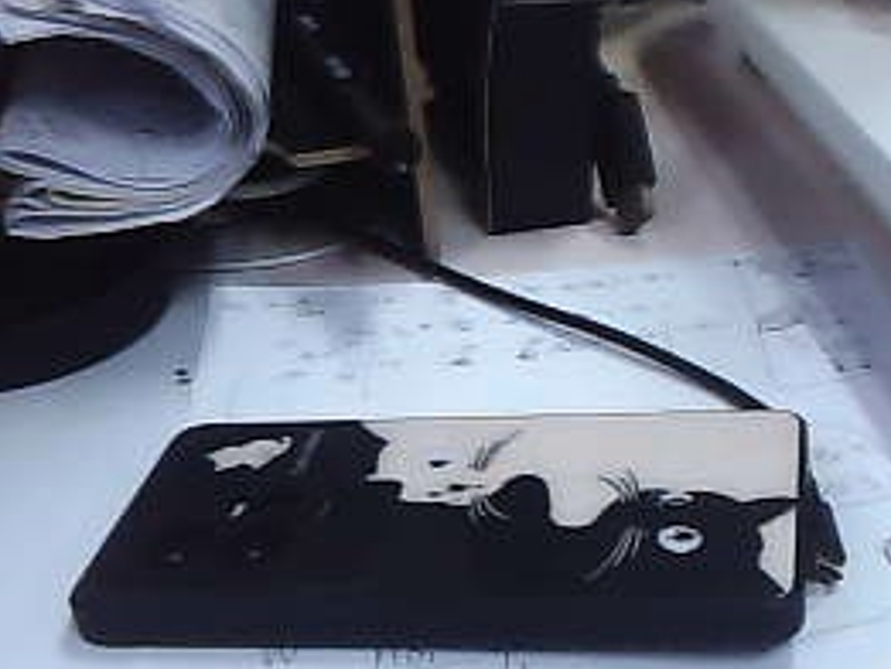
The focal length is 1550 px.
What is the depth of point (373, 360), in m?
0.46
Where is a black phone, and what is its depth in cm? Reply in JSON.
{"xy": [459, 534], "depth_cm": 35.9}
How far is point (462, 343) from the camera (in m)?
0.47
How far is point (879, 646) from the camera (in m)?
0.34
